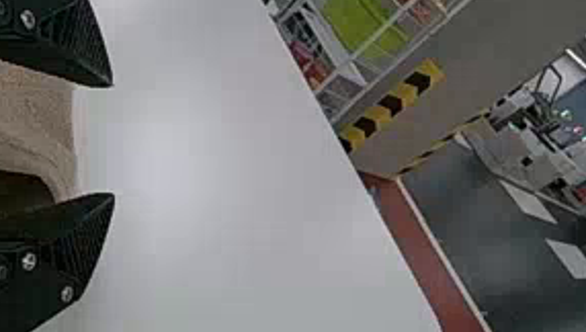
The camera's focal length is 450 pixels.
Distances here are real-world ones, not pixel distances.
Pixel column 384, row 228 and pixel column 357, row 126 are 1.98 m apart.
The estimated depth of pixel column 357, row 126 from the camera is 2.54 m.
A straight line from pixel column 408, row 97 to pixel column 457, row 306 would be 1.34 m long.
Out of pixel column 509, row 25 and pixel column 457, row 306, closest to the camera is pixel column 509, row 25.
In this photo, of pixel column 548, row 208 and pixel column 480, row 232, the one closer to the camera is pixel column 480, row 232.
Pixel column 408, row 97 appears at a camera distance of 2.41 m.
